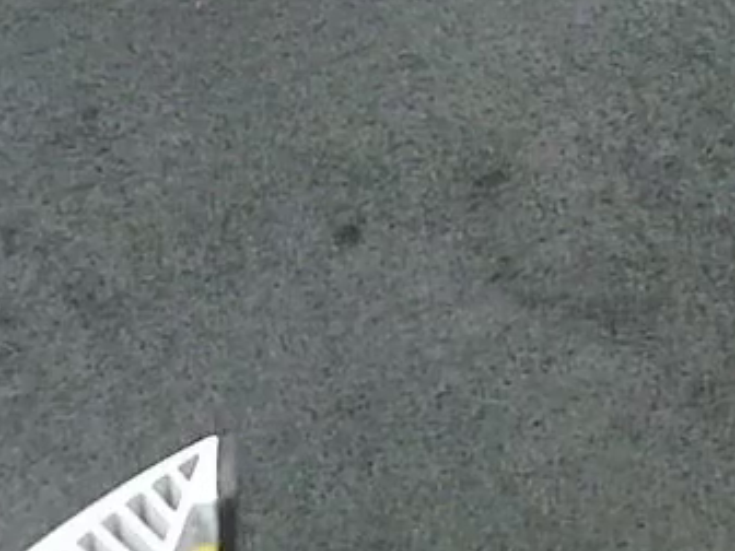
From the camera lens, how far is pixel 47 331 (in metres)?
0.163

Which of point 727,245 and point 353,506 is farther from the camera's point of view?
point 727,245

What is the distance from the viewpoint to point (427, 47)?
0.195 metres

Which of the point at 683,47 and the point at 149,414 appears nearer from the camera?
the point at 149,414

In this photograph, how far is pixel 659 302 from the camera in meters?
0.178

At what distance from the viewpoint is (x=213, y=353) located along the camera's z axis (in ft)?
0.543

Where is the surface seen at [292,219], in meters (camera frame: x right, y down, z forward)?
(-0.013, -0.010, 0.177)

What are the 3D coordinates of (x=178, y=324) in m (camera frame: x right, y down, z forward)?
(-0.032, 0.008, 0.167)

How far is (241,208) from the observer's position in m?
0.177

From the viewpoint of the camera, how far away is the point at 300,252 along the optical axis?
0.574 ft

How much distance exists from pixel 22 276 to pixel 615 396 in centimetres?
10.3

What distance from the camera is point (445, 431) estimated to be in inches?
6.48

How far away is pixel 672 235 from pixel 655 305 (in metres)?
0.014

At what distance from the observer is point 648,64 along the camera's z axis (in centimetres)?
19.9

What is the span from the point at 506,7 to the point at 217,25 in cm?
5.7

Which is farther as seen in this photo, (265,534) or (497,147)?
(497,147)

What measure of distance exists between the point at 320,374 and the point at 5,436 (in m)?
0.052

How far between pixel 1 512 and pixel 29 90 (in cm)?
7.8

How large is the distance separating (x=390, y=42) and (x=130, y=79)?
5.0 centimetres

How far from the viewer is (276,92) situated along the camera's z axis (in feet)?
0.614

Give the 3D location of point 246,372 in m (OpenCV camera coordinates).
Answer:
(-0.020, 0.016, 0.165)
